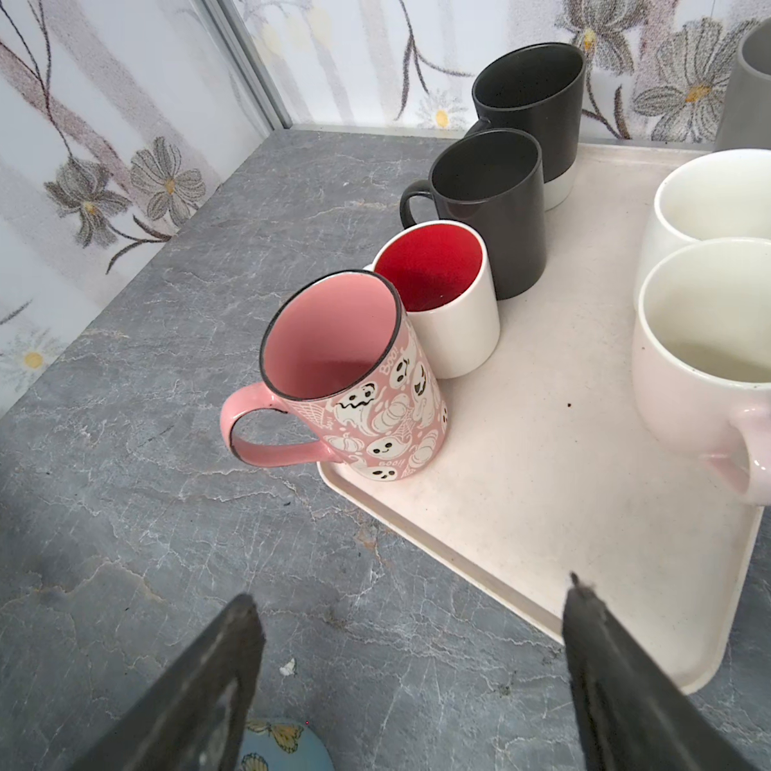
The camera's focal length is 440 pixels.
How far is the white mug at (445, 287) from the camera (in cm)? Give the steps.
Physical size ~ 10.8 cm
Edge pixels: (408, 228), (489, 355)
Size in the image = sqrt((489 - 408)**2 + (355 - 228)**2) = 151 px
Distance from the camera = focal length * physical size / size in the image = 440 * 10.8 / 151 = 31.5 cm
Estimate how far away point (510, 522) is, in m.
0.277
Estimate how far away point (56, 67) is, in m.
0.504
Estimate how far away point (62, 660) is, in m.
0.327
